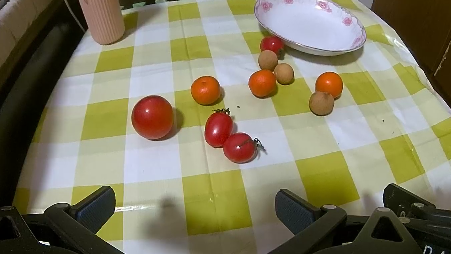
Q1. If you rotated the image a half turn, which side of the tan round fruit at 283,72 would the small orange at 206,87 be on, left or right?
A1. right

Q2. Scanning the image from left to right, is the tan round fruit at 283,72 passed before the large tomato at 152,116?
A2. no

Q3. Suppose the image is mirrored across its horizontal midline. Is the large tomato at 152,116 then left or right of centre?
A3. left

